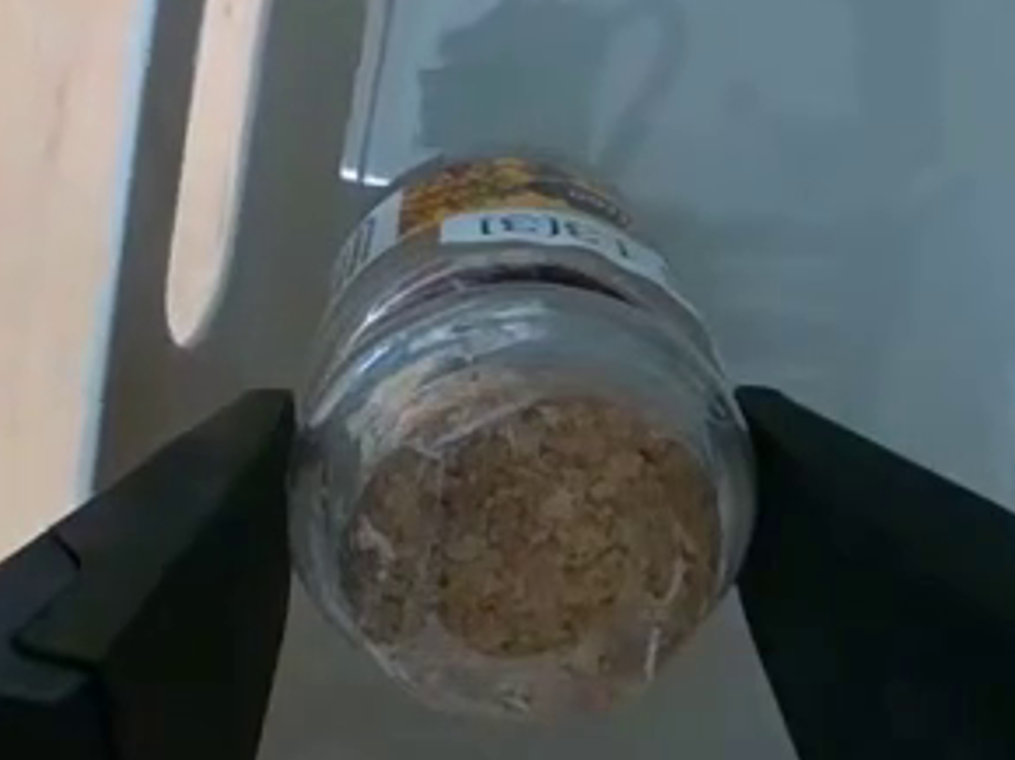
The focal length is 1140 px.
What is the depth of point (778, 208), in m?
0.169
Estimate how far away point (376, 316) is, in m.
0.096
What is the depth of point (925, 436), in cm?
17.1
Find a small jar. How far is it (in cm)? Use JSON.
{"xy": [516, 478], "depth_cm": 8.5}
